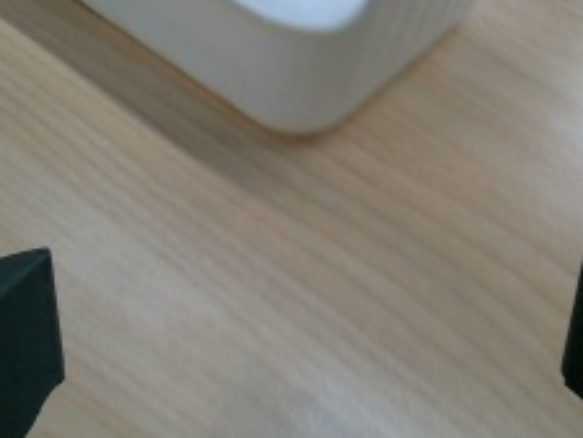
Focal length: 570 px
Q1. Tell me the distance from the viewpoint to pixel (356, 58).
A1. 6.6 inches.

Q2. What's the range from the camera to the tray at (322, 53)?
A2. 6.1 inches.

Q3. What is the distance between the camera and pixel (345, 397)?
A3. 5.6 inches.

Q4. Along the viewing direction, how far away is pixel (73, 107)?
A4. 7.5 inches.

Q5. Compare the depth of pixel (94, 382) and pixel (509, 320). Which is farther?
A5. Pixel (509, 320).

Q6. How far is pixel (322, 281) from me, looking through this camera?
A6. 6.4 inches.

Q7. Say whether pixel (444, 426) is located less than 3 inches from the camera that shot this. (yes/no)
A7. No.

